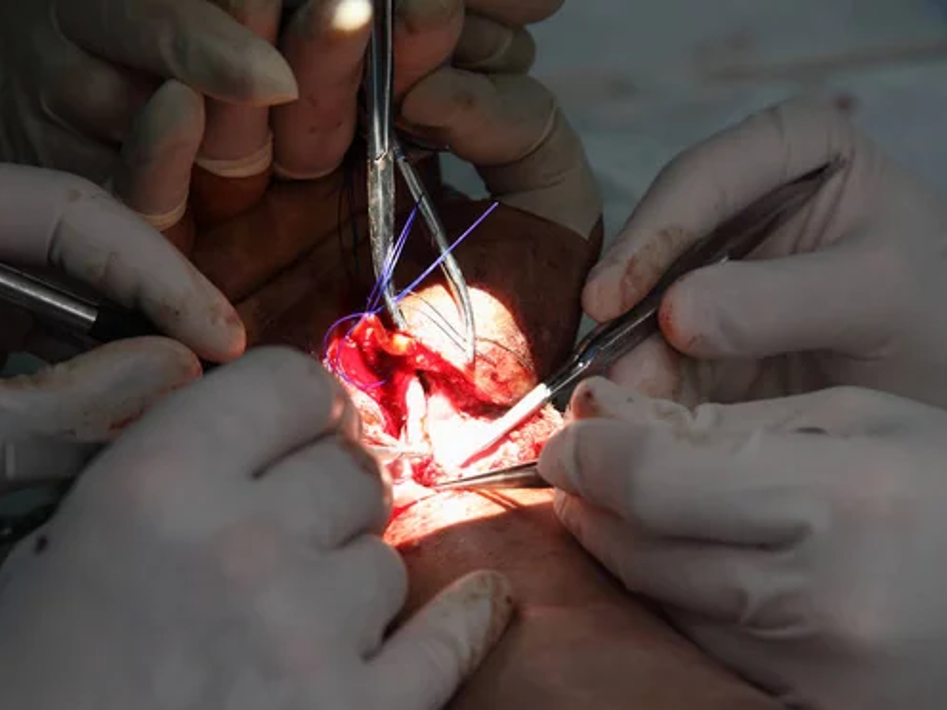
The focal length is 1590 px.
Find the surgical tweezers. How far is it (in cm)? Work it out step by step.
Pixel: (648, 308)
Opposite edges: (461, 460), (839, 159)
Apparent span = sqrt((839 - 461)^2 + (460 - 159)^2) = 483 px
Real span ≈ 12.5 cm
Depth = focal length * real span / apparent span = 1590 * 12.5 / 483 = 41.1 cm
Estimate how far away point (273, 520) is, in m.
0.326
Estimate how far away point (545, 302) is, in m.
0.423
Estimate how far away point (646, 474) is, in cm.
34.0
